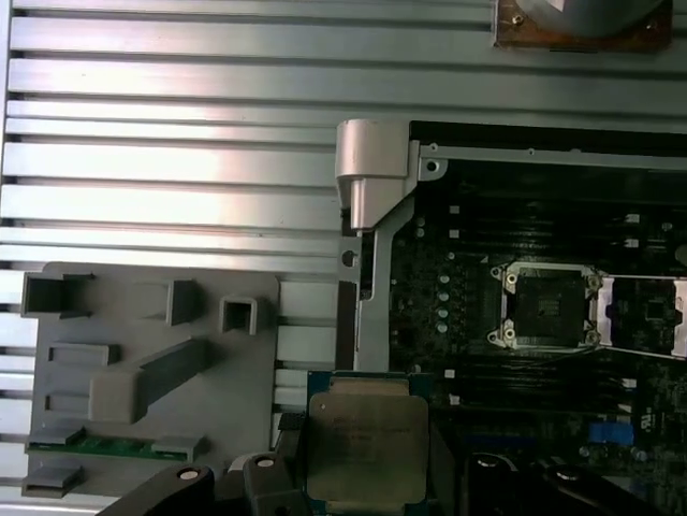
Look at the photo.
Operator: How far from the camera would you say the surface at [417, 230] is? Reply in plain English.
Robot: Along the camera's viewing axis, the surface at [417, 230] is 36.0 centimetres out.
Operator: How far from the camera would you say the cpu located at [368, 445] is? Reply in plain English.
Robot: Along the camera's viewing axis, the cpu located at [368, 445] is 14.9 centimetres out.
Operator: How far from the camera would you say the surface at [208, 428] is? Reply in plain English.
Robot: Along the camera's viewing axis, the surface at [208, 428] is 38.0 centimetres out.
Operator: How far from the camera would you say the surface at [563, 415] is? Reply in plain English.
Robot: Along the camera's viewing axis, the surface at [563, 415] is 35.6 centimetres out.
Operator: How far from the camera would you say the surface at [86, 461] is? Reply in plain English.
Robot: Along the camera's viewing axis, the surface at [86, 461] is 38.0 centimetres out.
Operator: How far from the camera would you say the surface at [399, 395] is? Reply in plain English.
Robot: Along the camera's viewing axis, the surface at [399, 395] is 15.1 centimetres out.
